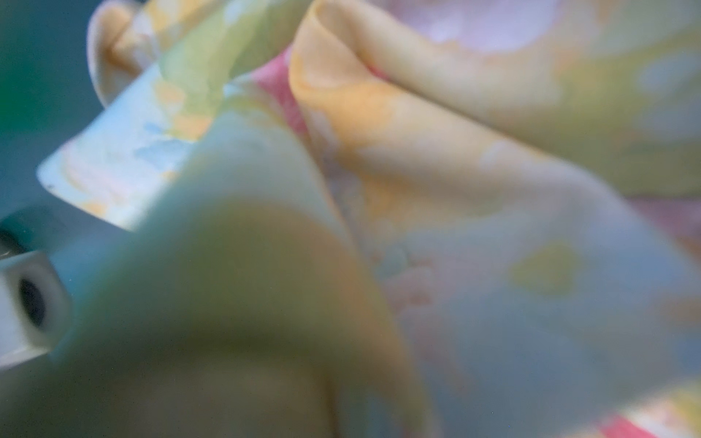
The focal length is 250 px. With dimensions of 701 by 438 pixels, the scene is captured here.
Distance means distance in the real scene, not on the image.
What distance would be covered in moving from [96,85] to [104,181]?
30 mm

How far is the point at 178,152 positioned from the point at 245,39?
1.62 inches

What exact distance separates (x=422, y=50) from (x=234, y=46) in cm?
5.3

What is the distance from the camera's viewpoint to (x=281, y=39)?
0.225 ft

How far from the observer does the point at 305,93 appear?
69 mm

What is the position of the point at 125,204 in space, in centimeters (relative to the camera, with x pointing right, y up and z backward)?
(-8.1, -0.1, -8.8)

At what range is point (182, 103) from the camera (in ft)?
0.255

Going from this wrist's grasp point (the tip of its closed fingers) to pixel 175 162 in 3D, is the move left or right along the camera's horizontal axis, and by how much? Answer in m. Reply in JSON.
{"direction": "left", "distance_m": 0.059}

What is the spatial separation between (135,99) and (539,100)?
0.114 metres

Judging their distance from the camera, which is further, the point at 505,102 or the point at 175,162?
the point at 175,162

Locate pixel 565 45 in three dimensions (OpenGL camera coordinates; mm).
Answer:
(47, 33, -54)

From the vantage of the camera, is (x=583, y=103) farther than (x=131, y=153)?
No

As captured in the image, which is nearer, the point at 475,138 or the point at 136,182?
the point at 475,138

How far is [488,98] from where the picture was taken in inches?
2.39

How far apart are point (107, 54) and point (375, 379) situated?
0.124m

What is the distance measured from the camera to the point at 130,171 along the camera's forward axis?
8.5cm

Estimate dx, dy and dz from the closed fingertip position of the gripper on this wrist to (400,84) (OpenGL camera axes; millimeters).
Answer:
(14, 80, 28)

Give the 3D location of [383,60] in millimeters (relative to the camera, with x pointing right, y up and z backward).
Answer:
(8, 35, -64)

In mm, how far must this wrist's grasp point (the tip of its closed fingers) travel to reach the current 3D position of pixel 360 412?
36

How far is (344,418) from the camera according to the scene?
0.057m

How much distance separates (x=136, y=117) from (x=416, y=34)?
0.289ft

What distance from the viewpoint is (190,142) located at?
0.082m

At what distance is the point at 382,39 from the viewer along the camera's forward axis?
0.202ft

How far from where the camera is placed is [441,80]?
0.062 m
